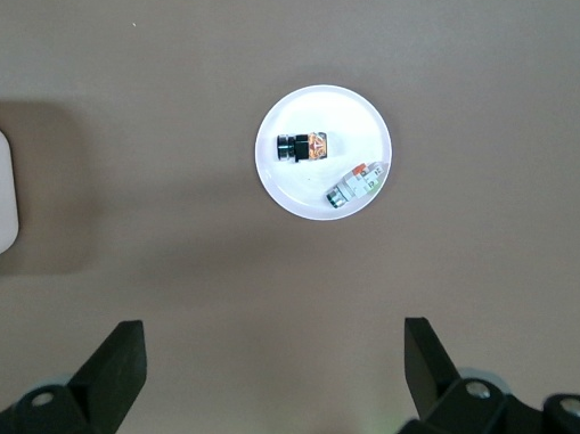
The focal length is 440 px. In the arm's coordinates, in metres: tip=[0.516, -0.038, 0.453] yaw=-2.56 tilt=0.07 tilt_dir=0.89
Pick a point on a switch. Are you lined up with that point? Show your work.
Switch: at (303, 148)
Going straight down, the gripper lands at: (313, 165)
Error right in the image ≈ -0.012 m
Error up in the image ≈ 0.025 m
Image right, in the arm's axes = (cos(yaw), sin(yaw)) = (cos(-2.56), sin(-2.56)) = (-0.836, -0.549)
Image up, in the arm's axes = (-sin(yaw), cos(yaw)) = (0.549, -0.836)
Move = error right × image right + error up × image up = -0.012 × (-0.836, -0.549) + 0.025 × (0.549, -0.836) = (0.024, -0.014) m
New position = tip + move = (0.516, -0.038) + (0.024, -0.014) = (0.540, -0.052) m
Distance to move = √(0.024² + (-0.014)²) = 0.028 m
Lined up (within 0.02 m)? 0.028 ≥ 0.02, so no
